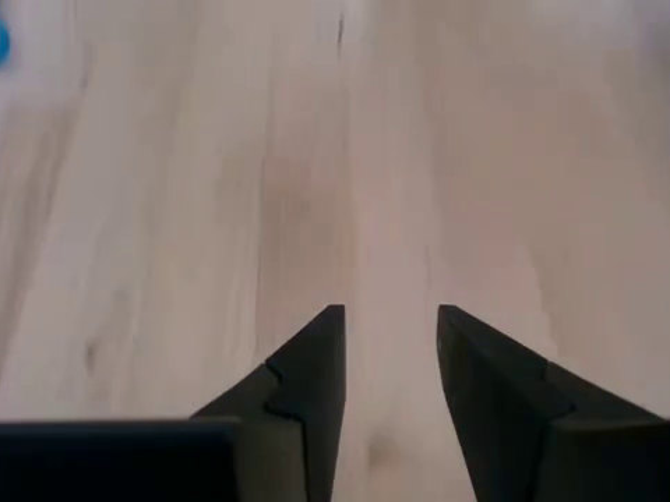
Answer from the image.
Estimate depth: the spot at pixel (250, 101).
around 253 mm
Estimate depth: the spot at pixel (231, 343).
around 195 mm
Estimate depth: the spot at pixel (73, 248).
around 204 mm
Estimate depth: the spot at pixel (116, 194).
around 218 mm
Estimate depth: the spot at pixel (667, 43).
around 333 mm
Estimate depth: the spot at pixel (344, 152).
around 246 mm
Report the point-to-point distance between the spot at pixel (250, 101) and the spot at pixel (73, 248).
around 118 mm
